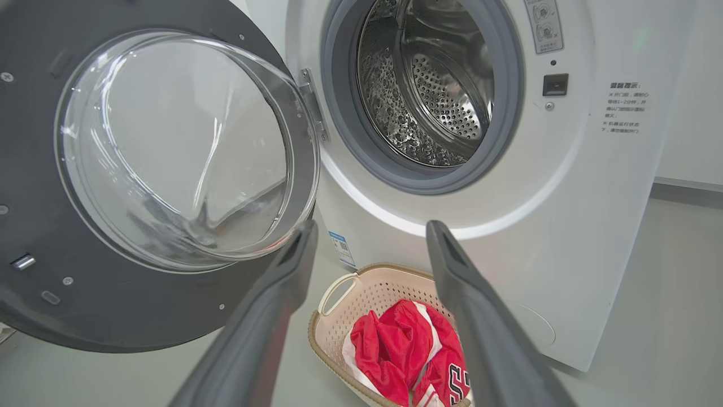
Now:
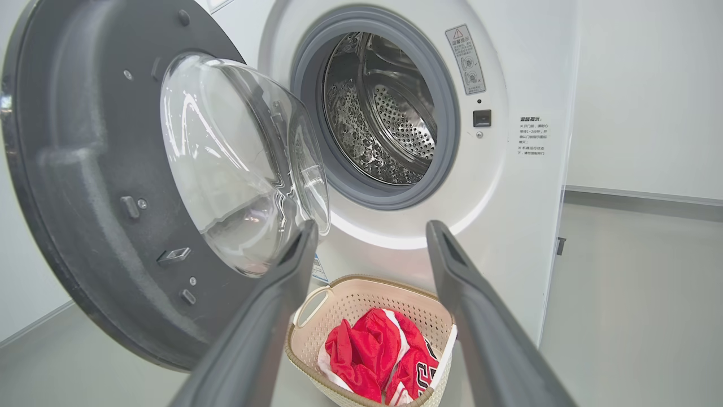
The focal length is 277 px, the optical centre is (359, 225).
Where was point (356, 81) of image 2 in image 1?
[392, 50]
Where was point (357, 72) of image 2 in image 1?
[395, 40]
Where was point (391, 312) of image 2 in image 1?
[422, 306]
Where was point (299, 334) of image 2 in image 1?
[324, 322]
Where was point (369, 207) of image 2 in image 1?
[404, 190]
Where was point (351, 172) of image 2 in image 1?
[384, 151]
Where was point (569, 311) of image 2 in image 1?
[626, 318]
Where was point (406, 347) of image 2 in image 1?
[439, 346]
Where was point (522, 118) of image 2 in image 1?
[613, 85]
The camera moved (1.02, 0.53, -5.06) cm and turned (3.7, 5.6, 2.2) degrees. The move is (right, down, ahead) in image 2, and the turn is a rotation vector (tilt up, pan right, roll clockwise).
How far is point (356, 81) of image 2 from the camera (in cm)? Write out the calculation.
Same point in image 1: (392, 50)
Lens distortion: small
Corrected for the turn = (392, 50) rotated by (-3.7, -5.6, -2.2) degrees = (358, 74)
Shift in y = 74 − 81 = -7 px, too small to triangulate
Depth by eye ≈ 83.8 cm
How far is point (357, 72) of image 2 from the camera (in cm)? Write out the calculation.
Same point in image 1: (395, 40)
Lens distortion: small
Corrected for the turn = (395, 40) rotated by (-3.7, -5.6, -2.2) degrees = (360, 65)
Shift in y = 65 − 72 = -7 px, too small to triangulate
Depth by eye ≈ 83.2 cm
